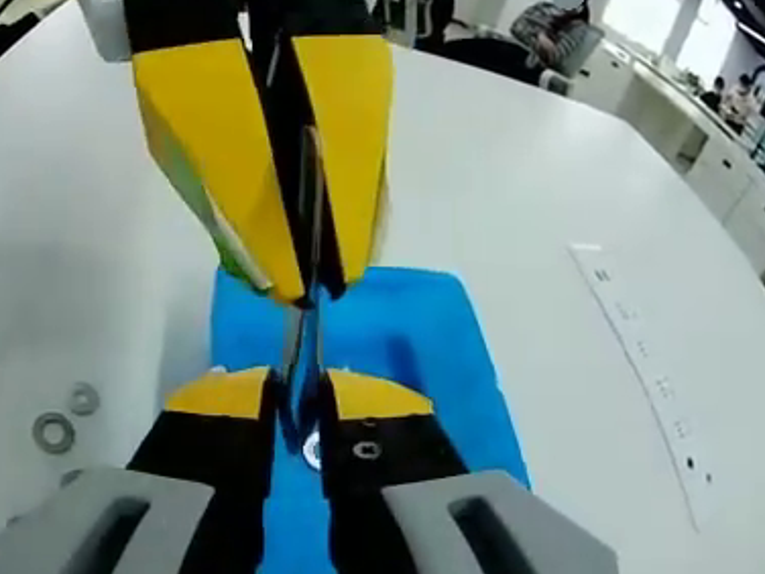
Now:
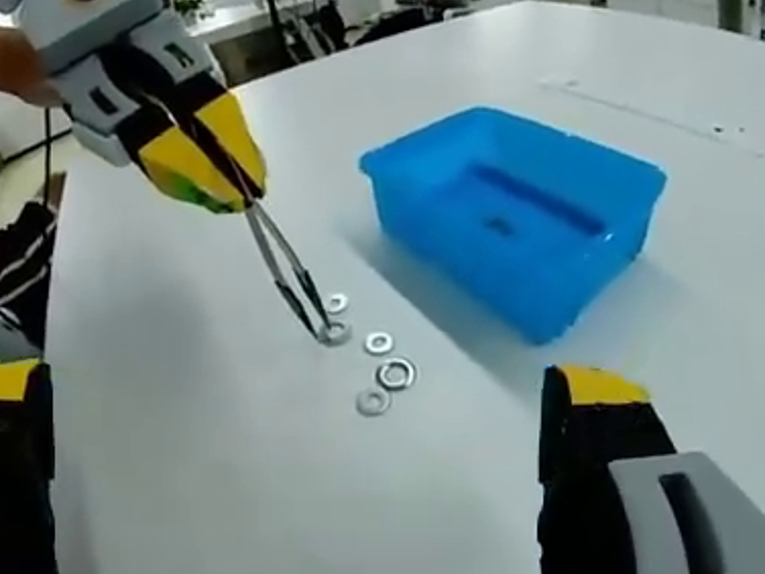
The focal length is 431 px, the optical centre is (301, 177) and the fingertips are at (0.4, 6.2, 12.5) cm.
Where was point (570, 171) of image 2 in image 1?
[477, 440]
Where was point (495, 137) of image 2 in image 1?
[440, 326]
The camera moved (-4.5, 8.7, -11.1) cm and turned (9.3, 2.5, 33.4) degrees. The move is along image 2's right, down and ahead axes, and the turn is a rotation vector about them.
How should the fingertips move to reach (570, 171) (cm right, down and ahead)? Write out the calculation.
Match in image 1: (477, 440)
Lens distortion: too large to triangulate
Estimated depth ≈ 24.6 cm
Right of the camera ≈ 17.9 cm
Down from the camera ≈ -0.4 cm
From the fingertips = (right, down, depth) - fingertips = (17.9, -0.4, 24.6) - (0.4, 6.2, 12.5) = (17.5, -6.6, 12.1) cm
Would the fingertips close on that exact spot? no
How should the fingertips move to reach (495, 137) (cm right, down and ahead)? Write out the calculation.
Match in image 1: (440, 326)
Lens distortion: large, but it mostly cancels out here
Corrected for the turn = (440, 326) rotated by (-9.3, -2.5, -33.4) degrees = (508, 299)
Parallax in y = 299 - 137 = 162 px
Pixels from centre = 299 - 177 = 122 px
Depth = (focal length * move down - pixels from centre * move ahead) / parallax = (431 * 8.7 - 122 * (-11.1)) / 162 = (3749.7 - (-1354.2)) / 162 = 5103.9 / 162 = 31.5 cm
Right of the camera ≈ 15.4 cm
Down from the camera ≈ -3.2 cm
From the fingertips = (right, down, depth) - fingertips = (15.4, -3.2, 31.5) - (0.4, 6.2, 12.5) = (15.0, -9.4, 19.0) cm
Would the fingertips close on that exact spot? no
